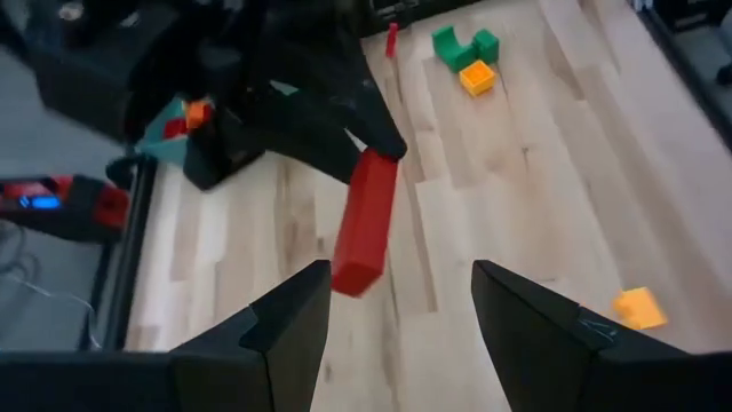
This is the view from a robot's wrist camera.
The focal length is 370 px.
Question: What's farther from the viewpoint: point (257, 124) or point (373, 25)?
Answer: point (373, 25)

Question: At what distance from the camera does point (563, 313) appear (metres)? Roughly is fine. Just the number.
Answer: 0.07

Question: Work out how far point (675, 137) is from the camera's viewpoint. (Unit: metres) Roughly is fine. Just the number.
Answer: 0.39

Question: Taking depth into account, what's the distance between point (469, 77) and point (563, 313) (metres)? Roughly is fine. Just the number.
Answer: 0.46

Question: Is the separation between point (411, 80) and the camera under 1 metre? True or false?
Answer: True.

